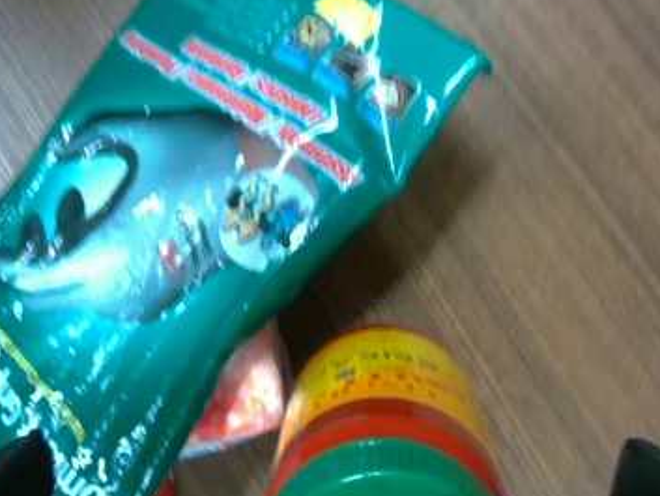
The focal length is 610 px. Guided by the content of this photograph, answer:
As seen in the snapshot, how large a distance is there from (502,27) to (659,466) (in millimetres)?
194

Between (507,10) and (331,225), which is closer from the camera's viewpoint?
(331,225)

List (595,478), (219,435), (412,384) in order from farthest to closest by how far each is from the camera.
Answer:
(595,478) → (219,435) → (412,384)

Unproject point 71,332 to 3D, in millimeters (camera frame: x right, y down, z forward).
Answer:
(-87, 28, 204)

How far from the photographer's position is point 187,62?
0.218 meters

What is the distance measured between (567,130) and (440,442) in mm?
155

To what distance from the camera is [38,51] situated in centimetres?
25.3

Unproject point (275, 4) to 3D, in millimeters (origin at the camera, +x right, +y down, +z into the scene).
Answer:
(-19, -85, 210)

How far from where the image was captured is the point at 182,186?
20.3cm

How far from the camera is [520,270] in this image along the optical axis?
0.230 metres

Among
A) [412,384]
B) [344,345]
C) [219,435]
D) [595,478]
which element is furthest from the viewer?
[595,478]

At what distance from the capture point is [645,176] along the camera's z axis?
228 mm

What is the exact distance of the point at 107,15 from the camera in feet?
0.823

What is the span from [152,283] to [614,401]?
172 millimetres

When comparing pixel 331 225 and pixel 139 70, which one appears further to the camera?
pixel 139 70

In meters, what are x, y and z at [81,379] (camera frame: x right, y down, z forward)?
(-0.081, 0.043, 0.198)

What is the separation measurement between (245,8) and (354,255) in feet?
0.324

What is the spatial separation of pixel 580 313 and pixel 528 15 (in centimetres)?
11.7

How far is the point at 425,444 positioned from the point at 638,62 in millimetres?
186

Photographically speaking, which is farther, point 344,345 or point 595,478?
point 595,478

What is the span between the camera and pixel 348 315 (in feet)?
0.771

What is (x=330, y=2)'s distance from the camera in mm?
204

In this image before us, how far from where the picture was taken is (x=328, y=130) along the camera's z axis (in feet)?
0.632
